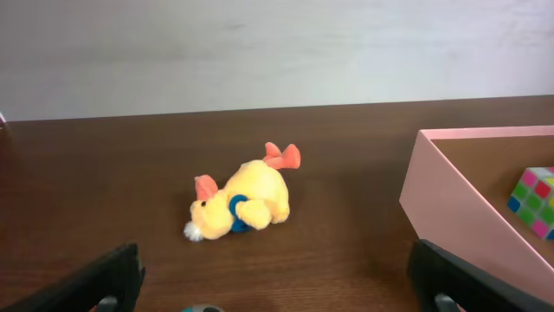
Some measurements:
With pixel x growing to the right, is the gripper's x-coordinate larger or smaller than the yellow plush duck's in the camera image?
Larger.
Is the gripper's horizontal pixel coordinate smaller or larger than the yellow plush duck's, when x is measured from the right edge of the camera image?
Smaller.
Suppose someone nudged the colour cube at <531, 198> farther from the gripper. In the camera's view, would it shift left or right?
Right.
